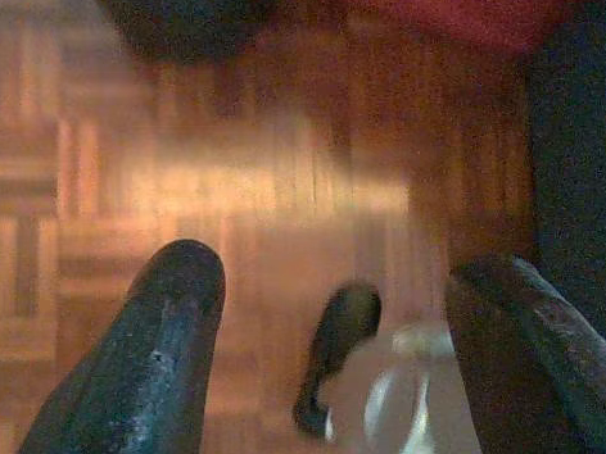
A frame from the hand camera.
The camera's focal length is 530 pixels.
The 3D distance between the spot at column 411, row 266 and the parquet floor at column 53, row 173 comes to 0.471 meters.
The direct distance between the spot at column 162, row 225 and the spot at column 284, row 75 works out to 0.252 meters.
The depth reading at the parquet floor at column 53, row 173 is 0.652 meters.
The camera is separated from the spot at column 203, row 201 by 0.659 meters.
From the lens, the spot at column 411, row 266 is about 0.670 meters away.
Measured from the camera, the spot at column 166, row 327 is 0.069 meters away.
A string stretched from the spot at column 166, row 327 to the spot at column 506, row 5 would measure 0.682 meters.
